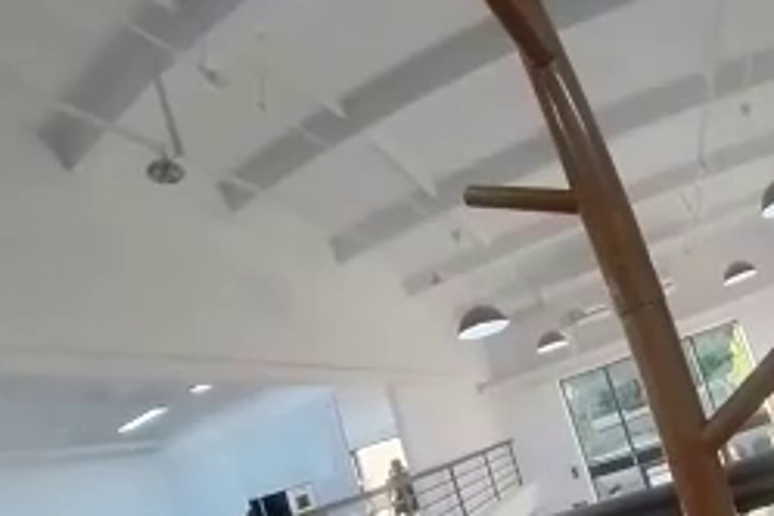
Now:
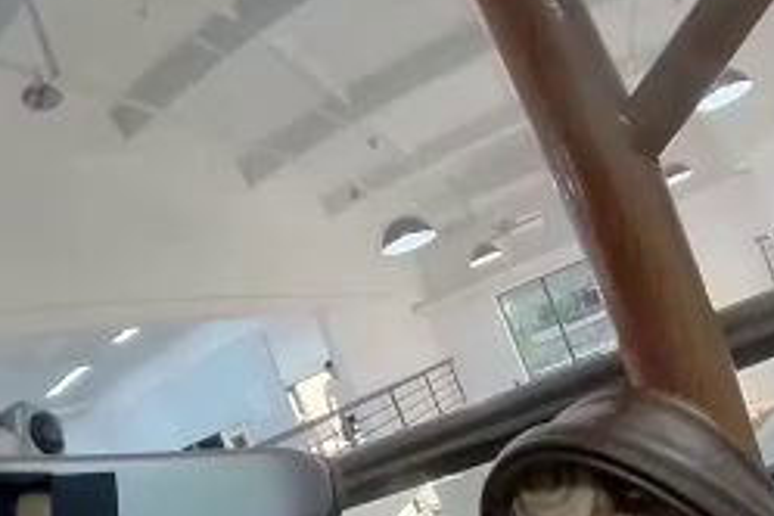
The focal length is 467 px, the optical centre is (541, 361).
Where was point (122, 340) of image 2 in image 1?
[199, 391]
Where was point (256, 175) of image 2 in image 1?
[345, 255]
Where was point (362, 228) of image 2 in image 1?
[438, 310]
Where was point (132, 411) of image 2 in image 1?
[199, 457]
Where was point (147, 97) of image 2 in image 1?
[253, 177]
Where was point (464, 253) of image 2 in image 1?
[532, 339]
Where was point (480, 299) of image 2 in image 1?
[543, 384]
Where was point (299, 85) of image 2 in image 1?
[393, 177]
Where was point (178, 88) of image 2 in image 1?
[283, 171]
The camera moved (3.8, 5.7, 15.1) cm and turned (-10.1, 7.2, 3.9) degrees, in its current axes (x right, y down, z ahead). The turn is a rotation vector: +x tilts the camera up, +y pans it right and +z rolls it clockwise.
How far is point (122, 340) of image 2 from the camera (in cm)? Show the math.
Same point in image 1: (199, 391)
Lens distortion: too large to triangulate
Estimated depth ~ 395.6 cm
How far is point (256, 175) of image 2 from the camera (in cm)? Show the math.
Same point in image 1: (345, 255)
Lens distortion: too large to triangulate
Estimated depth ~ 395.3 cm
